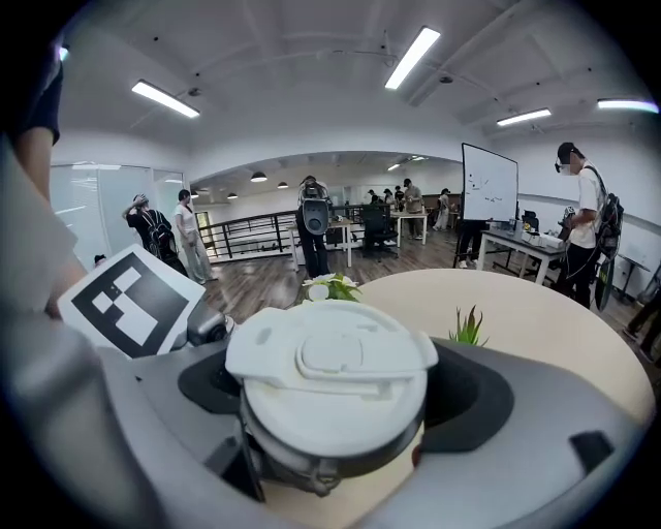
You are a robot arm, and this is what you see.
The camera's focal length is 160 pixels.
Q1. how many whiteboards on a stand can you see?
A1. there's one whiteboard on a stand.

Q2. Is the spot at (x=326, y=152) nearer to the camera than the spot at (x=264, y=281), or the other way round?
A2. The spot at (x=264, y=281).

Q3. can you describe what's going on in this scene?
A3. a gripper is holding a container with a white lid over a round, light-coloured table with small green plants on it. behind it is a bright, open room with a wooden floor, desks and a whiteboard. several people are standing around, some wearing backpacks.

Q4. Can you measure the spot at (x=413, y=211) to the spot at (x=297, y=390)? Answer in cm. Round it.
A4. 387 centimeters.

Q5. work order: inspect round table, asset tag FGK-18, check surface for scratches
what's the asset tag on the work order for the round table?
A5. the asset tag is FGK-18.

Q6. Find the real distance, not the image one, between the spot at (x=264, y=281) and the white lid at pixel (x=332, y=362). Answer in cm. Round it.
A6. 238 centimeters.

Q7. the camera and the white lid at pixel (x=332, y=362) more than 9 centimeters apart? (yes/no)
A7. No.

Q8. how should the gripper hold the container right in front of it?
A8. firmly by its sides, kept upright

